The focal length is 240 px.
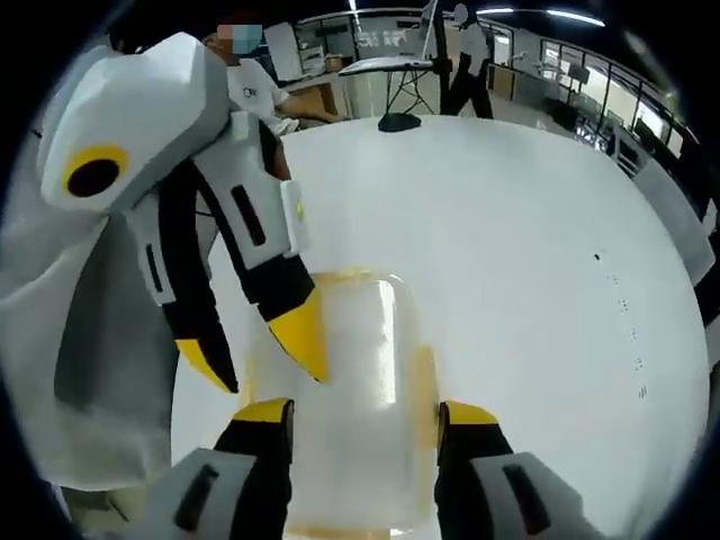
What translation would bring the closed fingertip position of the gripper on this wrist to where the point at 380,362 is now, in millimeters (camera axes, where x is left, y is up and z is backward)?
(-6, -12, -76)

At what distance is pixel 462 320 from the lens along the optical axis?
211 millimetres

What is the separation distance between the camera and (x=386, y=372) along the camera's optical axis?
0.198 meters

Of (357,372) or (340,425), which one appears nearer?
(340,425)

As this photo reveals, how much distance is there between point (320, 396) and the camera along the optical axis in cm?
19.5

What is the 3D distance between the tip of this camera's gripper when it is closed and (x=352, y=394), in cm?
7.8

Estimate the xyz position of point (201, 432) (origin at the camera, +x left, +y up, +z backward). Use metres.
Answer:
(0.175, -0.161, -0.181)

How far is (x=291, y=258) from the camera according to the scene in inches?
3.85

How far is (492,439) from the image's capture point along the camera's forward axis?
0.194 ft

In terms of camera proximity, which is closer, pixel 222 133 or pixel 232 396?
pixel 222 133

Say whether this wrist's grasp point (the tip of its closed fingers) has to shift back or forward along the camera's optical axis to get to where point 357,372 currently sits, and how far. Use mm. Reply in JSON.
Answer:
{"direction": "forward", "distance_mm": 74}

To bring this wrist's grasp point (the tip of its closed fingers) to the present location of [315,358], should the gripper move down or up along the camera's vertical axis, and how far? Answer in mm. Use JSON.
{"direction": "up", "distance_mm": 19}

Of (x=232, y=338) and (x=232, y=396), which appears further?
(x=232, y=338)

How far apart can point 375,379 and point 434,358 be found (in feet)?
0.184

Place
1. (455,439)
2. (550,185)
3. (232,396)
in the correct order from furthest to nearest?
(550,185) → (232,396) → (455,439)

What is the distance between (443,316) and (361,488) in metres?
0.176

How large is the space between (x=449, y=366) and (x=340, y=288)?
134mm

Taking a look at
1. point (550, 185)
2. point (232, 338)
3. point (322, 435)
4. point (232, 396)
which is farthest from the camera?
point (550, 185)

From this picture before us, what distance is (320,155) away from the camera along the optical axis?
41.9 cm

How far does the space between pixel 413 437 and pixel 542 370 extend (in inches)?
5.48

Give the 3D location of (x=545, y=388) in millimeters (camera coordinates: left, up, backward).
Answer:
(-175, -97, -160)

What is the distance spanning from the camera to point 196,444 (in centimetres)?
17.2

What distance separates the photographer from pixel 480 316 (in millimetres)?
210

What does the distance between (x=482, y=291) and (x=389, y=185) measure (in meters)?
0.208

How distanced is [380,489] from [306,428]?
0.284 feet

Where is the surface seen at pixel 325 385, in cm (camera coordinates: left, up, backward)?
(3.2, -8.9, -20.0)

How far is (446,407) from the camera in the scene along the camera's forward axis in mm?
90
